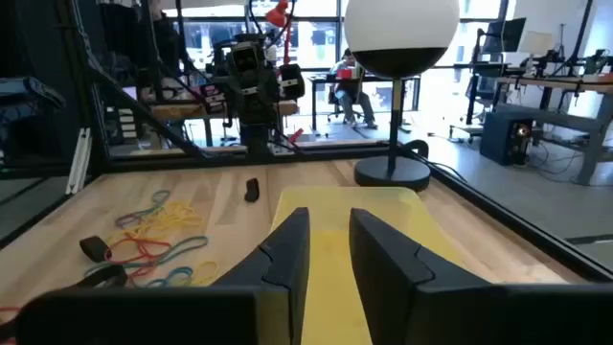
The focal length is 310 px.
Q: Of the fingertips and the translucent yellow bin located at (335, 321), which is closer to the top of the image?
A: the fingertips
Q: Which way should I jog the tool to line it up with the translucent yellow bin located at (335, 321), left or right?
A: right
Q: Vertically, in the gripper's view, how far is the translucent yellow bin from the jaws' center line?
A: down 0.190m
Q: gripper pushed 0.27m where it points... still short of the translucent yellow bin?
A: nope
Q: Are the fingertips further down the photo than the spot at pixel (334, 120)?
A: yep
